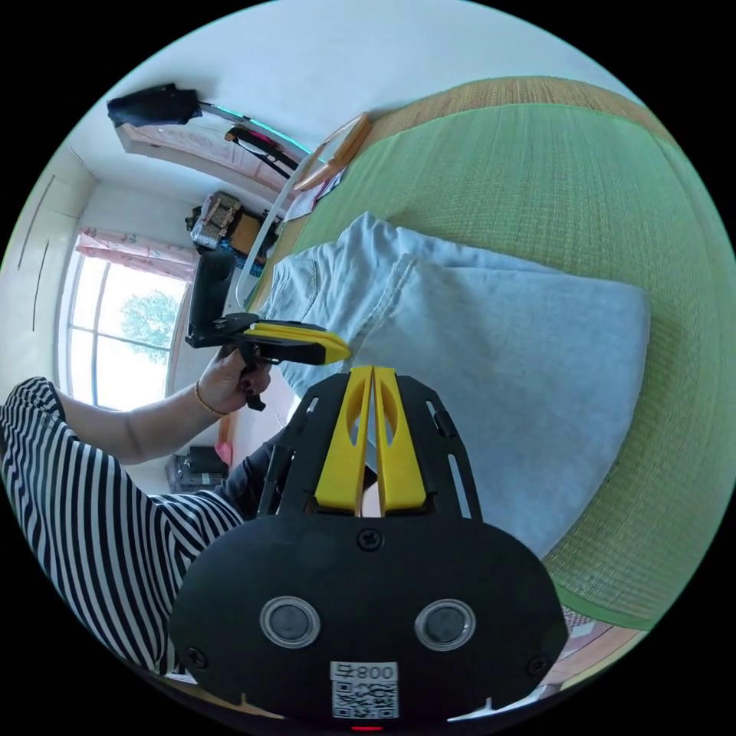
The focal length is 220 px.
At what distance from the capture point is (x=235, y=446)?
3.29m

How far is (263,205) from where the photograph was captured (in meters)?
1.94

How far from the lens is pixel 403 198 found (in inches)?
15.07

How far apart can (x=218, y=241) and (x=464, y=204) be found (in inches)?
119.25

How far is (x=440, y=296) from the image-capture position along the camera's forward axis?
0.26m

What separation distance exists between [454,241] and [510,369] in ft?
0.74

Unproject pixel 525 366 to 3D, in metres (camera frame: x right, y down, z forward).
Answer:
(0.148, -0.008, 0.181)

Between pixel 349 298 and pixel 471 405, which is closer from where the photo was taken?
pixel 471 405

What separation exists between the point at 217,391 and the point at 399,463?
0.836 ft

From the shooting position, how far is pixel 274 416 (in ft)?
7.14

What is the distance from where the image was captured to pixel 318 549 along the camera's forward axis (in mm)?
42

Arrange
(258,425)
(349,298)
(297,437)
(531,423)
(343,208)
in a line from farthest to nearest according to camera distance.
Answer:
(258,425) > (343,208) > (349,298) > (531,423) > (297,437)

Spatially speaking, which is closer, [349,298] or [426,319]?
[426,319]

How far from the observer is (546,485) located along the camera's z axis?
145mm

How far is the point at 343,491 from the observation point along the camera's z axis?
62 millimetres

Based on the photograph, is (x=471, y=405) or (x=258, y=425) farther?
(x=258, y=425)

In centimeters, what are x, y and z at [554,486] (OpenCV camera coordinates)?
(16.5, 10.1, 13.9)

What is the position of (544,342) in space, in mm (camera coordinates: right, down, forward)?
(166, -31, 170)

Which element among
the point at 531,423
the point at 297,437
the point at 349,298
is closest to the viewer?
the point at 297,437

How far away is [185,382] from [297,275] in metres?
3.92

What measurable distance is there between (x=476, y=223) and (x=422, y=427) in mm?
338

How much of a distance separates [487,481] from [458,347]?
14.6 cm

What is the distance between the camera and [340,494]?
0.06m
